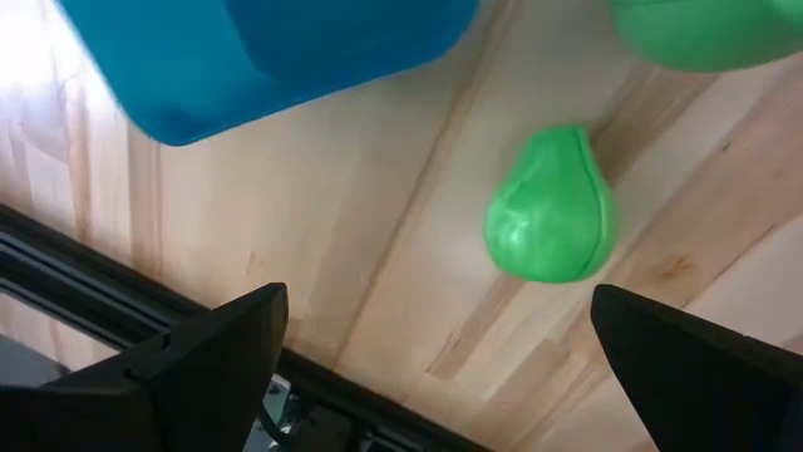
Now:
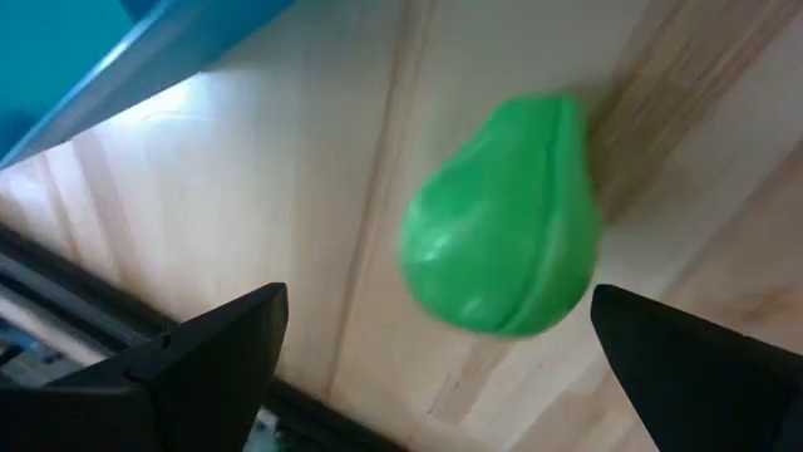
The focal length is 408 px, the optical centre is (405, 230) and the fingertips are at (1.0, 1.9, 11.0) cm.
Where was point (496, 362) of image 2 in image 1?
[494, 319]
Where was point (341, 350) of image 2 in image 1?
[359, 322]
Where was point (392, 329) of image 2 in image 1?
[409, 300]
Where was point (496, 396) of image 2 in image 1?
[488, 349]
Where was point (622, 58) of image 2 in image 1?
[606, 109]
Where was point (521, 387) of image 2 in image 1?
[509, 339]
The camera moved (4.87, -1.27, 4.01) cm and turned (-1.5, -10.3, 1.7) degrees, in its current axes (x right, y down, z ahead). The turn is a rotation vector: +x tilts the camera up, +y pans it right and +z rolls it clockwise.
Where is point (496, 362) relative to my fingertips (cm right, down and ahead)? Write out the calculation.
In image 1: (494, 319)
Lens distortion: small
Without the rotation = (494, 319) rotated by (1.5, 10.3, -1.7) degrees = (577, 309)
Shift in x = 577 − 496 = 81 px
Pixels from centre = 577 − 405 = 172 px
Depth = (focal length × move right − pixels from centre × move ahead) ÷ shift = (408 × 4.87 − 172 × 4.01) ÷ 81 = (1986.96 − 689.72) ÷ 81 = 1297.24 ÷ 81 = 16.0 cm
Right of the camera = (x − centre x) × depth ÷ focal length = (496 − 405) × 16.0 ÷ 408 = 3.6 cm
Down from the camera = (y − centre y) × depth ÷ focal length = (362 − 230) × 16.0 ÷ 408 = 5.2 cm
From the fingertips = (right, down, depth) − fingertips = (3.6, 5.2, 16.0) − (1.0, 1.9, 11.0) = (2.6, 3.3, 5.0) cm
Between the fingers? no
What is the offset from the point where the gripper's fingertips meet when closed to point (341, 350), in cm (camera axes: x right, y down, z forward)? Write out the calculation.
In image 1: (359, 322)
Lens distortion: small
Without the rotation = (359, 322) rotated by (1.5, 10.3, -1.7) degrees = (435, 311)
Shift in x = 435 − 341 = 94 px
Pixels from centre = 435 − 405 = 30 px
Depth = (focal length × move right − pixels from centre × move ahead) ÷ shift = (408 × 4.87 − 30 × 4.01) ÷ 94 = (1986.96 − 120.3) ÷ 94 = 1866.66 ÷ 94 = 19.9 cm
Right of the camera = (x − centre x) × depth ÷ focal length = (341 − 405) × 19.9 ÷ 408 = -3.1 cm
Down from the camera = (y − centre y) × depth ÷ focal length = (350 − 230) × 19.9 ÷ 408 = 5.9 cm
From the fingertips = (right, down, depth) − fingertips = (-3.1, 5.9, 19.9) − (1.0, 1.9, 11.0) = (-4.1, 4.0, 8.9) cm
Between the fingers? no
